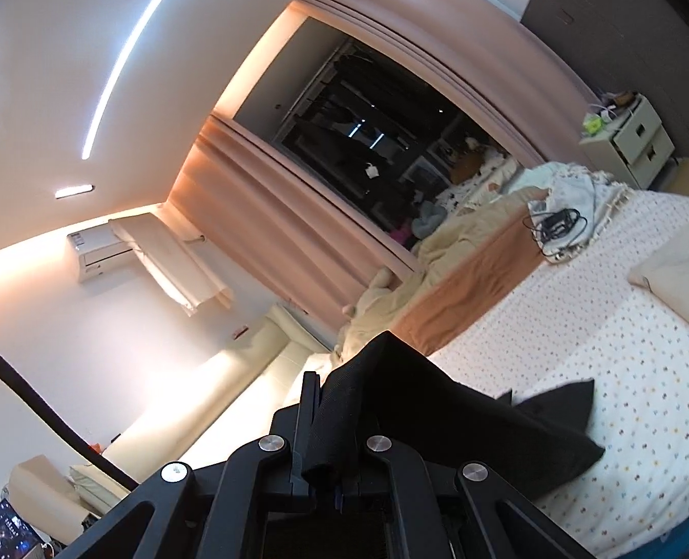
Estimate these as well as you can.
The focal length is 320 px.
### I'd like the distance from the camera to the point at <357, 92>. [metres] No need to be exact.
2.07 metres

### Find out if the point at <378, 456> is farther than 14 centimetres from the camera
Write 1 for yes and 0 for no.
0

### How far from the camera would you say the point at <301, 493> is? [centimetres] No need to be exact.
6 centimetres

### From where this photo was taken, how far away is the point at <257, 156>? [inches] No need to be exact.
64 inches

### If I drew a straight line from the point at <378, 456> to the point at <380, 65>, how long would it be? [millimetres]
2473 millimetres

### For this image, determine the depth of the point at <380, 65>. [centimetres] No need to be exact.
193 centimetres

